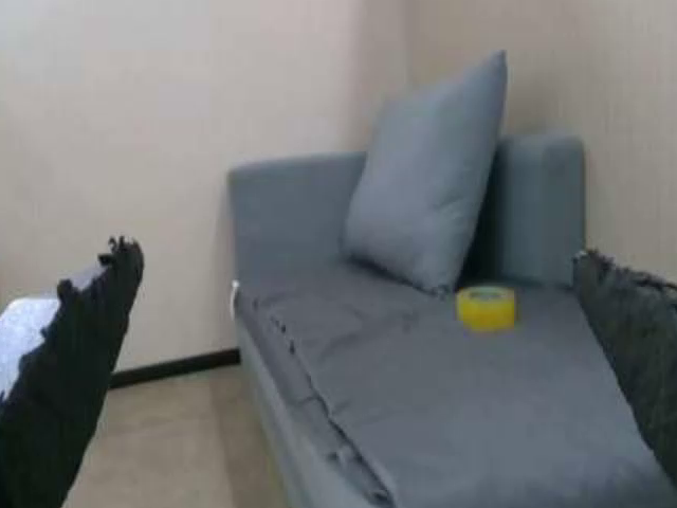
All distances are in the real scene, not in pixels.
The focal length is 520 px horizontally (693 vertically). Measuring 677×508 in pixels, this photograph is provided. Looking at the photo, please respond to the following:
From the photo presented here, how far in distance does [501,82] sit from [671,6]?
362 mm

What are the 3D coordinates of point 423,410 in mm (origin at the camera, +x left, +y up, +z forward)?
(-122, -170, 750)

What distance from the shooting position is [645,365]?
96 mm

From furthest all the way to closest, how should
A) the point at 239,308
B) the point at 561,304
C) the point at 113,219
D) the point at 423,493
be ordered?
1. the point at 113,219
2. the point at 239,308
3. the point at 561,304
4. the point at 423,493

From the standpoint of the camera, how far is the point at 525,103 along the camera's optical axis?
1.478 meters

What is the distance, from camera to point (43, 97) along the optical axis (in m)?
1.708

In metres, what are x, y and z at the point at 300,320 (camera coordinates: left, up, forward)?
(0.087, -0.113, 1.169)

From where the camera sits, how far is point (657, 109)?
1.098 metres

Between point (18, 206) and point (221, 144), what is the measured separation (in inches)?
28.19

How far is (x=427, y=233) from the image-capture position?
133.2 cm

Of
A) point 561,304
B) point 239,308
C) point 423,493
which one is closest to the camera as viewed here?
point 423,493

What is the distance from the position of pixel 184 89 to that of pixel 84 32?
36.0 cm

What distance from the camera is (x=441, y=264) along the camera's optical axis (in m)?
1.301

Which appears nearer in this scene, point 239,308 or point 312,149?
point 239,308

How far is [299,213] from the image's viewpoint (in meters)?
1.845

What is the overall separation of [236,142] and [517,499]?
1.567 meters

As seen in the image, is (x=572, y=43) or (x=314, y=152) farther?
(x=314, y=152)

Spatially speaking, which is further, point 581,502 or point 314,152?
point 314,152

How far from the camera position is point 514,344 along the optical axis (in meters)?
0.969

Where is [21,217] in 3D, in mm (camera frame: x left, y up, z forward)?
(1092, 95, 1712)

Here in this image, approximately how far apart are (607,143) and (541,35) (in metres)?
0.313

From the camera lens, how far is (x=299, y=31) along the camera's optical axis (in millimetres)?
1967

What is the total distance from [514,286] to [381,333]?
427mm
